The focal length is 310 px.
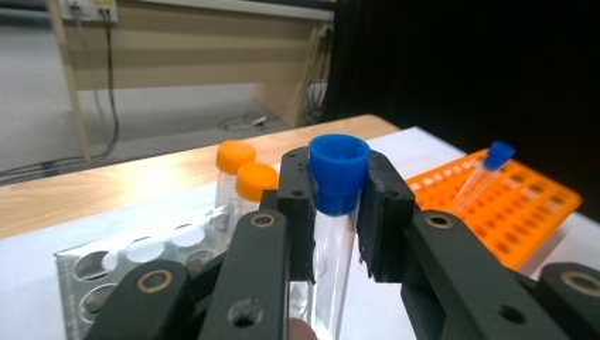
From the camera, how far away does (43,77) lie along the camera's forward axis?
2.047m

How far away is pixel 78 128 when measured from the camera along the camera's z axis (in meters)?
1.323

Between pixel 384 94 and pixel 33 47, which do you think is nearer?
pixel 384 94

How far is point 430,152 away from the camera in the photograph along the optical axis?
0.508 metres

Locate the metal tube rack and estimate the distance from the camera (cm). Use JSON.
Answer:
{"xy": [106, 267], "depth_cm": 15.5}

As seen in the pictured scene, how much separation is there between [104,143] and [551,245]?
66.23 inches

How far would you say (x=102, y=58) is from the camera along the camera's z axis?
1.198 m

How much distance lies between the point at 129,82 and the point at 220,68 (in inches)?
16.22

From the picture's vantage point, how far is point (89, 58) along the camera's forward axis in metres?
1.178

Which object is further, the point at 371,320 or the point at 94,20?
the point at 94,20

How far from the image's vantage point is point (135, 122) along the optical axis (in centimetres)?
173.8

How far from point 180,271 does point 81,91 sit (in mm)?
1549

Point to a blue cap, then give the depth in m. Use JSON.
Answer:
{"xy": [338, 172], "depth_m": 0.094}

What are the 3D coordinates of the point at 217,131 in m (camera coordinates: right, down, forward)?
(-0.489, -0.231, 1.823)

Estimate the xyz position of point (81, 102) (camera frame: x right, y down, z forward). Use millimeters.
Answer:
(-956, -295, 1334)

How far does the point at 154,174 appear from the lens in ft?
1.199

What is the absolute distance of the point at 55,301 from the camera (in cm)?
20.8

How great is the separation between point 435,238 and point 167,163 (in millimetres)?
377

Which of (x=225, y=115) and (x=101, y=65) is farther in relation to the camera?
(x=225, y=115)

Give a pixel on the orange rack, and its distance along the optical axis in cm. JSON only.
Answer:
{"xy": [527, 213], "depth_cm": 31.8}
